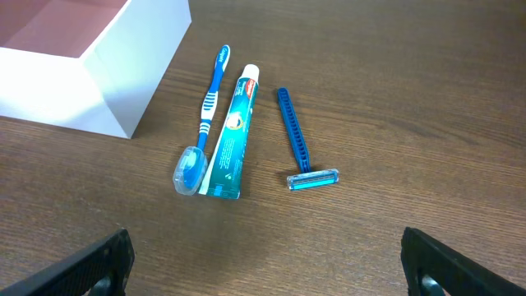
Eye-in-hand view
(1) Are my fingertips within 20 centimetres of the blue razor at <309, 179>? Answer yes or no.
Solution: Yes.
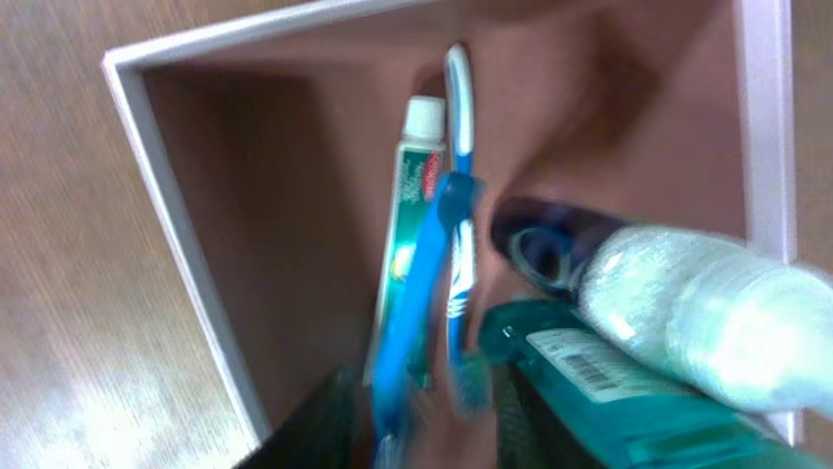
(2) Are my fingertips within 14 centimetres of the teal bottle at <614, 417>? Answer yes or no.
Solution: Yes.
